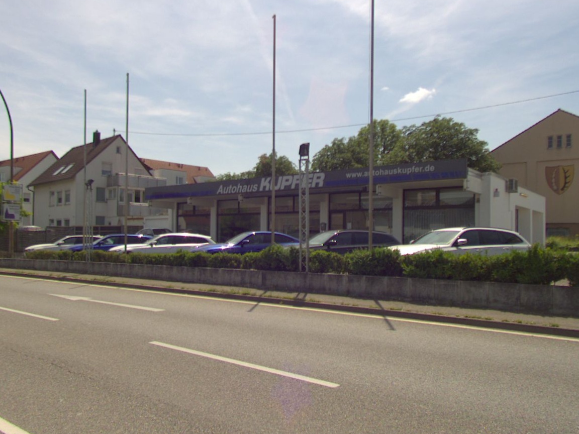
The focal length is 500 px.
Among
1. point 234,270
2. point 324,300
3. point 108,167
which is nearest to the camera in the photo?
point 324,300

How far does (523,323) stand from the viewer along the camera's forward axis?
7701mm

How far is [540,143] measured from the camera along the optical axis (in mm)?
50990

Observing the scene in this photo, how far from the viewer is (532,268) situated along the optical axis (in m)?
8.95

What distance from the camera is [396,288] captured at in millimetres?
10418

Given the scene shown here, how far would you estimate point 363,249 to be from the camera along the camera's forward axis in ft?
36.7

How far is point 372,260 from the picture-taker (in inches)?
429

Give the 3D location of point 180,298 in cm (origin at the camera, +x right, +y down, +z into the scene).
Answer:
(-262, 191, 1181)

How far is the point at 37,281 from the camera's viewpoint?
17.0 meters

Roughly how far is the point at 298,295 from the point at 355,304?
1644 mm

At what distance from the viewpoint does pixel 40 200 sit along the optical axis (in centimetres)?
5233

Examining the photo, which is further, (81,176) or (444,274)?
(81,176)

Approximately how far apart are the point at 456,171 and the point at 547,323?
522 inches

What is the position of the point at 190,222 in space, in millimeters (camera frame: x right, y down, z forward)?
(-6917, 379, 34513)

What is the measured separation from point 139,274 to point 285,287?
6088 millimetres

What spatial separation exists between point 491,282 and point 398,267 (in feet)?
6.03

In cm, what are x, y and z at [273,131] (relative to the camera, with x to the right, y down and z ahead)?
(-46, -223, 1360)

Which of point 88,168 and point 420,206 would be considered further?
point 88,168

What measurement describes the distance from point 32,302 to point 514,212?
21.5m

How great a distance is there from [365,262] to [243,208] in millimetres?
19668

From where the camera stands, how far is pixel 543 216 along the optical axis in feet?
101

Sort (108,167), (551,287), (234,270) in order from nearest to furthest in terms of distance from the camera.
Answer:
(551,287) → (234,270) → (108,167)

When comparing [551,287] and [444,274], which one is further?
[444,274]
